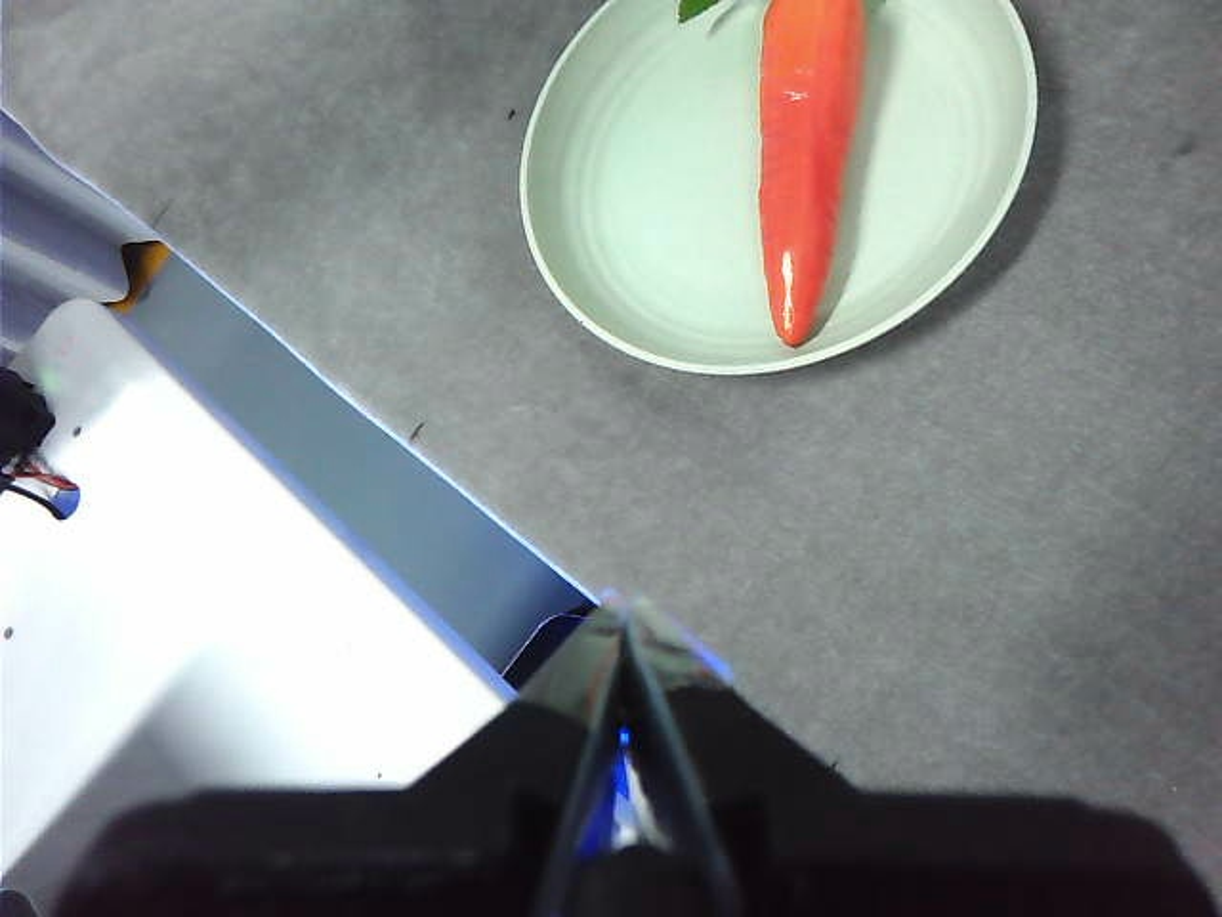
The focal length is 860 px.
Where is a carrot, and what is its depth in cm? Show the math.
Location: (812, 37)
Edge pixels: (760, 168), (842, 175)
Size in the image = sqrt((842 - 760)**2 + (175 - 168)**2) = 82 px
Actual size ~ 3.1 cm
Depth = focal length * actual size / size in the image = 860 * 3.1 / 82 = 32.5 cm
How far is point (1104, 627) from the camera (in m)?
0.276
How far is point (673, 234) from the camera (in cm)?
36.7
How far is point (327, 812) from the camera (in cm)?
5.6
